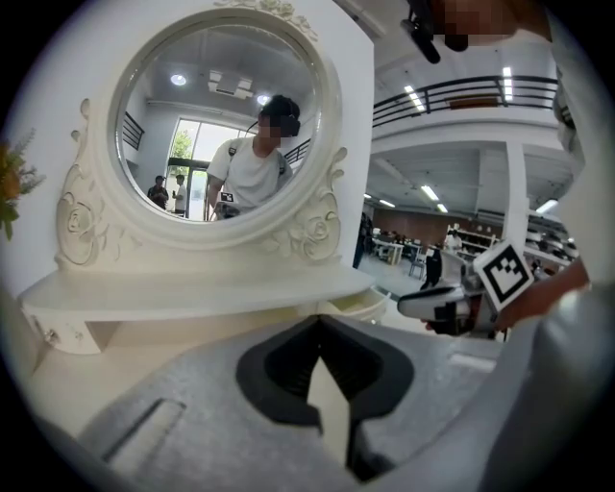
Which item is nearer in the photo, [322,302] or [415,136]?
[322,302]

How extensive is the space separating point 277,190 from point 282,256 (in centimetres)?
14.3

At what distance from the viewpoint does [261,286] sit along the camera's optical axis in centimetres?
24.3

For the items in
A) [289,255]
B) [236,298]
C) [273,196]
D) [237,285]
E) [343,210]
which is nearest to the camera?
[236,298]

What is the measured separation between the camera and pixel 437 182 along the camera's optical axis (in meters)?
2.978

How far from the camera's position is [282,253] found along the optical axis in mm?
320

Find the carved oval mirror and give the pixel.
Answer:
(226,126)

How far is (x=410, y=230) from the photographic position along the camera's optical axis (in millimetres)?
4992

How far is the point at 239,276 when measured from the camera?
26.4 centimetres

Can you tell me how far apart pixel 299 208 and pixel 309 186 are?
0.053m

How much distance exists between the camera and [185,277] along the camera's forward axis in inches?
8.25

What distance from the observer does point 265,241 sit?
291 millimetres

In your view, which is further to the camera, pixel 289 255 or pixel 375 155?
pixel 375 155

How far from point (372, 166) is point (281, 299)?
3.627m

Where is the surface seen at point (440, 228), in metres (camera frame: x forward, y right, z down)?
(4.351, 4.687, -0.580)

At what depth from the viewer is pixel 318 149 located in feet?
0.984

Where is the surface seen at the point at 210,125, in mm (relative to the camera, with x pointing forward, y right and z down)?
(200, -200, -232)

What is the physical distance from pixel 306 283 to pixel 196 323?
0.231 m
